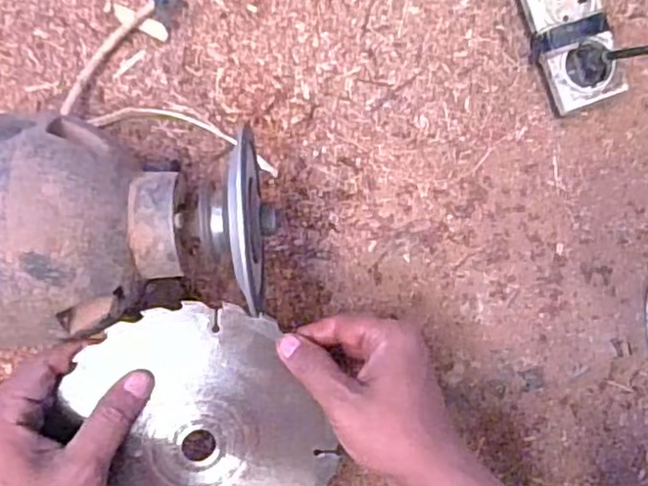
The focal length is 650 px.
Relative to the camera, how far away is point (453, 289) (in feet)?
1.825

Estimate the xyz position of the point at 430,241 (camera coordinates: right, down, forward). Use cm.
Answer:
(9.5, -0.1, 55.9)

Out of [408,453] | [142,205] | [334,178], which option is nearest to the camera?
[408,453]

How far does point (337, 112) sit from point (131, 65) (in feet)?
0.546

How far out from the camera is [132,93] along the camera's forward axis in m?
0.562

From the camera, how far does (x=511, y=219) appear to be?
0.559 metres

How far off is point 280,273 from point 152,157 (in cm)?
14.0

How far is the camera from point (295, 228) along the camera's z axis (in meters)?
0.562

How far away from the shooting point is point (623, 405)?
56.0 cm

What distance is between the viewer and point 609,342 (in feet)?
1.776

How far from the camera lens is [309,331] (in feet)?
1.409

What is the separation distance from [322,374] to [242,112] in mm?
256

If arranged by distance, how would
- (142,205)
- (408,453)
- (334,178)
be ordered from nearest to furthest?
(408,453) < (142,205) < (334,178)

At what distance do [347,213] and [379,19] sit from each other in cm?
17.1

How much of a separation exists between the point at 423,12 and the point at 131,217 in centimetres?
31.5

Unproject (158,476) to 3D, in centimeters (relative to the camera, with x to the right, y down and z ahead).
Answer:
(-9.8, 14.5, 42.7)

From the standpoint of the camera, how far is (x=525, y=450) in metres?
0.561

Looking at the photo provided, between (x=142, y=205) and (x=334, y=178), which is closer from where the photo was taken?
(x=142, y=205)

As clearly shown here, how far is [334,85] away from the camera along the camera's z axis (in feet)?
1.845

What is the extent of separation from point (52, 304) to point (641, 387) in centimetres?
47.7

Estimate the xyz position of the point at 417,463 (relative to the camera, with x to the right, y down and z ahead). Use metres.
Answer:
(0.054, 0.124, 0.360)

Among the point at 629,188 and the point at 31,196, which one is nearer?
the point at 31,196
